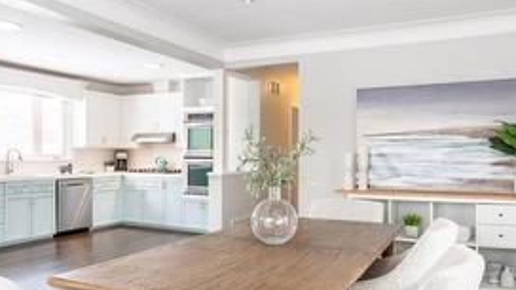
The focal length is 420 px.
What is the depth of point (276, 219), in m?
2.121
